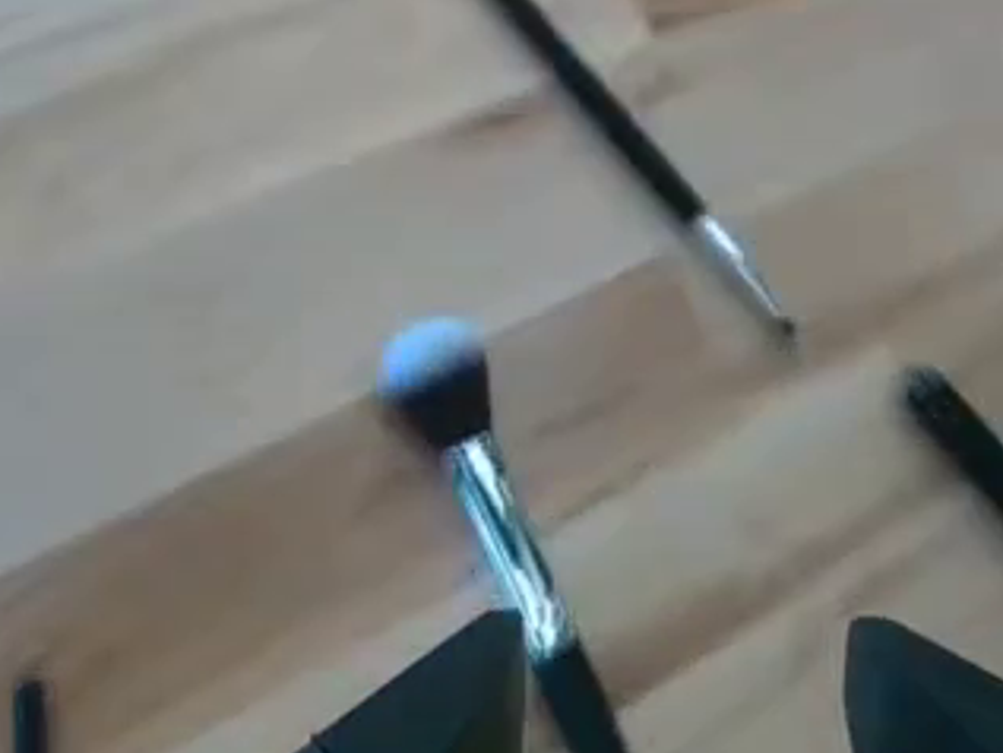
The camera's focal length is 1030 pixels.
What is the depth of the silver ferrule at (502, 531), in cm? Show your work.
Physical size ≈ 4.9 cm
Edges: (464, 444), (556, 653)
Apparent size = √((556 − 464)² + (653 − 444)²) = 228 px
Depth = focal length × physical size / apparent size = 1030 × 4.9 / 228 = 22.1 cm
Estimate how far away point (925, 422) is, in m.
0.262
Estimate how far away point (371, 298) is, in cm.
20.5
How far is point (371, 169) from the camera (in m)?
0.205
